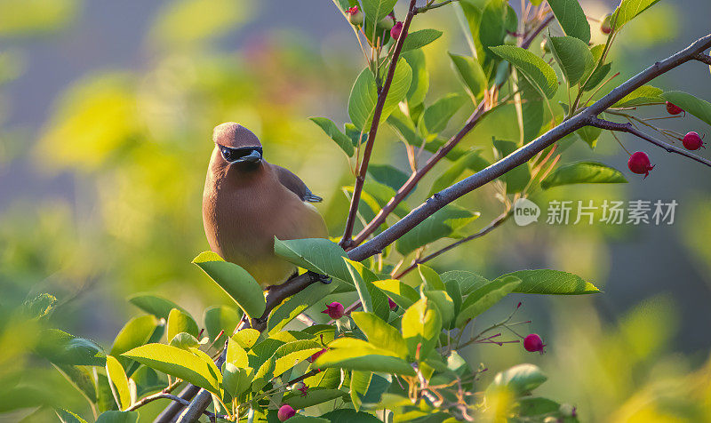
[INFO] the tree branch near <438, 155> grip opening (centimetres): 0.4
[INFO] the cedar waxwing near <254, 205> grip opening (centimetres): 6.2
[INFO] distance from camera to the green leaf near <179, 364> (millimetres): 471
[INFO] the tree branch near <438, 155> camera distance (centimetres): 59.5
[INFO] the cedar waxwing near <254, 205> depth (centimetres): 58.3
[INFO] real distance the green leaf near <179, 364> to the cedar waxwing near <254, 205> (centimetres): 13.6
